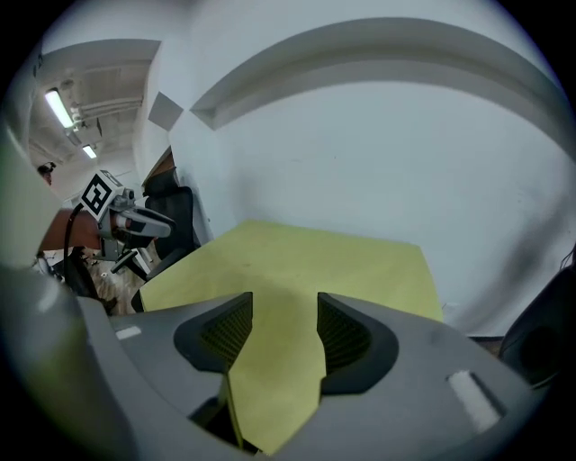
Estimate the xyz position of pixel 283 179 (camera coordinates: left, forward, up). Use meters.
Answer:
(0.019, 0.636, 0.235)

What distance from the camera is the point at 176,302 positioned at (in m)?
0.295

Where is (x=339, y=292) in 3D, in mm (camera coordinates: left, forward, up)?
(-121, 285, -148)

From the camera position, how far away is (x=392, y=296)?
0.242m

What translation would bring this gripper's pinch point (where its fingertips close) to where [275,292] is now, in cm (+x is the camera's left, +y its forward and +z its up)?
(2.0, 20.5, -10.3)

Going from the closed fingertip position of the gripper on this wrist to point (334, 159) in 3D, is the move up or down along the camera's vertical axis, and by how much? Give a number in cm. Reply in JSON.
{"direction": "up", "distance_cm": 31.6}

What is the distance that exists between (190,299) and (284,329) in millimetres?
275

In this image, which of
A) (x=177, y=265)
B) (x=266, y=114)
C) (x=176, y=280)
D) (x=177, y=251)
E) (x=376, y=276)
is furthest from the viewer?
(x=177, y=251)

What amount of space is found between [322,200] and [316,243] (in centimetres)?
20.9

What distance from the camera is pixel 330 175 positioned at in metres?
0.509

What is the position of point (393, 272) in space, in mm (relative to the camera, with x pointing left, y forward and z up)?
(-286, 299, -119)

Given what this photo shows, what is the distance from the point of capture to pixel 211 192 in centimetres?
84.4

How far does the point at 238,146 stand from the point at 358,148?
626 mm

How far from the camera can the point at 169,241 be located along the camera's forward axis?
2.717ft

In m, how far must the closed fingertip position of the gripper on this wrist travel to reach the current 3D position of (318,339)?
0.188

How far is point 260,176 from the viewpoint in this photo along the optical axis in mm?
702

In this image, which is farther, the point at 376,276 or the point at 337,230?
the point at 337,230

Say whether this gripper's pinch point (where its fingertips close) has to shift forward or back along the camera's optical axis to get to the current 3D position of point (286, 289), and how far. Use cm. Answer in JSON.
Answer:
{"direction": "forward", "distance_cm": 20.8}

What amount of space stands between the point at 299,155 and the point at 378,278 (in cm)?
53.6

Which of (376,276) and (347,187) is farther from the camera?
(347,187)

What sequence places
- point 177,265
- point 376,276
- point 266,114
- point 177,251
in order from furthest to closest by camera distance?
point 177,251 > point 266,114 > point 177,265 > point 376,276

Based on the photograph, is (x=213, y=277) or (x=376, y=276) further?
(x=213, y=277)

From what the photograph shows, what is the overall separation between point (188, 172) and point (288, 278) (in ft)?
3.054

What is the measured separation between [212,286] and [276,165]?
0.569m

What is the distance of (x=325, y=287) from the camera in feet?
0.997

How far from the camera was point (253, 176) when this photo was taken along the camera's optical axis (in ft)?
2.381

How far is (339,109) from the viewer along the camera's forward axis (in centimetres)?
37.8
